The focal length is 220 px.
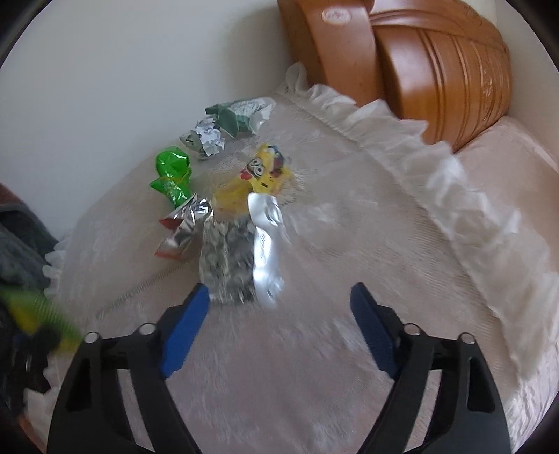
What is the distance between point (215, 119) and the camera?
24.2cm

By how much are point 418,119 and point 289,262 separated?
0.438 m

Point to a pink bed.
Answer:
(524, 168)

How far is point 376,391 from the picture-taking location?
0.346 feet

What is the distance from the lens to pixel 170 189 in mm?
209

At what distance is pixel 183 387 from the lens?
134 millimetres

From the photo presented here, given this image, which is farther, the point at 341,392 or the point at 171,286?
the point at 171,286

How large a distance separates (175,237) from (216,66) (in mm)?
332

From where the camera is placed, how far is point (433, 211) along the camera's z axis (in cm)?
15.5

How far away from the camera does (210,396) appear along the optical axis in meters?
0.128

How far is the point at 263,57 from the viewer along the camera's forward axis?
31.2 centimetres

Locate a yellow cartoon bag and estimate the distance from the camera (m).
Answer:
(259,175), 0.184 m

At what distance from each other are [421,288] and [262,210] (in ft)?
0.431

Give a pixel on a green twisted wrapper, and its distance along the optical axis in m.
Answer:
(173, 175), 0.212 m

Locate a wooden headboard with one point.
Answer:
[437, 59]

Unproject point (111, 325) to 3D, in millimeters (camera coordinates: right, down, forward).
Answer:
(-200, 114, 180)

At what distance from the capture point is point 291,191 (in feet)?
0.683

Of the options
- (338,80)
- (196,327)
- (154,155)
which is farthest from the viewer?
(154,155)

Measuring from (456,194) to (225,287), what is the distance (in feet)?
0.751

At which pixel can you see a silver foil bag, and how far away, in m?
(238, 258), 0.171 m

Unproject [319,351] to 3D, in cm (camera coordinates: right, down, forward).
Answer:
(2.9, 8.5, 13.2)

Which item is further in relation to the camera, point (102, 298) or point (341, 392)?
point (102, 298)
